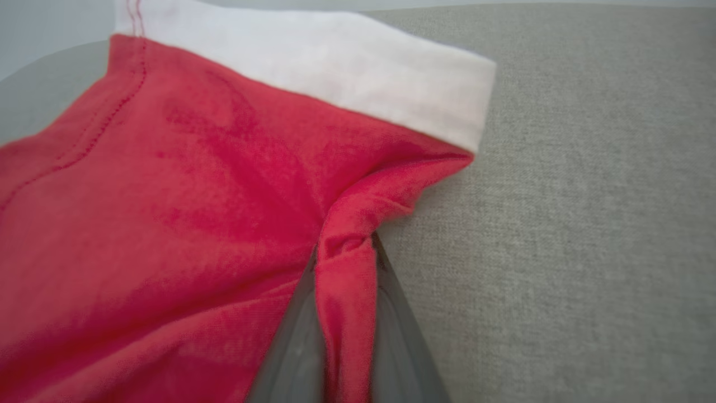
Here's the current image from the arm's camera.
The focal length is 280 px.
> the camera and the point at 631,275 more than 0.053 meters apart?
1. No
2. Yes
2. Yes
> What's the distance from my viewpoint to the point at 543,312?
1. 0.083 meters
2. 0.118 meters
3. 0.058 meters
1. 0.083 meters
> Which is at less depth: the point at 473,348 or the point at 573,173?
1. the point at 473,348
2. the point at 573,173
1. the point at 473,348
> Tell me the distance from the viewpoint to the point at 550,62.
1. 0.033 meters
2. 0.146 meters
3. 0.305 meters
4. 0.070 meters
2. 0.146 meters
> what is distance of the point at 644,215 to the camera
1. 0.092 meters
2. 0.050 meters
1. 0.092 meters
